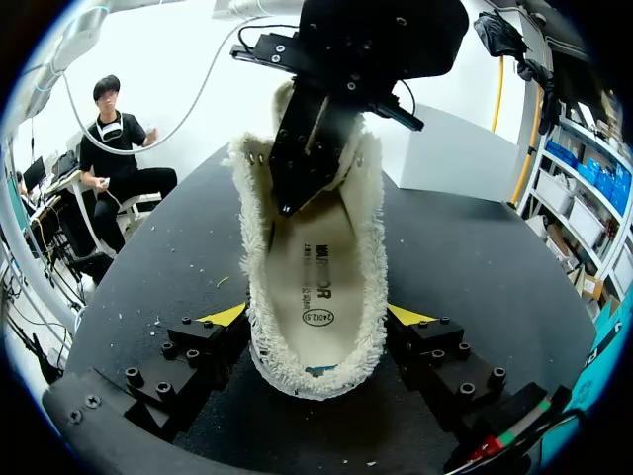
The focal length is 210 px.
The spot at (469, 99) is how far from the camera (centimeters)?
106.2 cm

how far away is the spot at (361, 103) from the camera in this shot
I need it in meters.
0.107 m

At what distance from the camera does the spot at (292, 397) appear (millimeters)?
89 mm

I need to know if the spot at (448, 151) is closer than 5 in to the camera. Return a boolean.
False

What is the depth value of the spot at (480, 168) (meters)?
0.287 m

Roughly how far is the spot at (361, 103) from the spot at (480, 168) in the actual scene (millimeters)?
330 mm

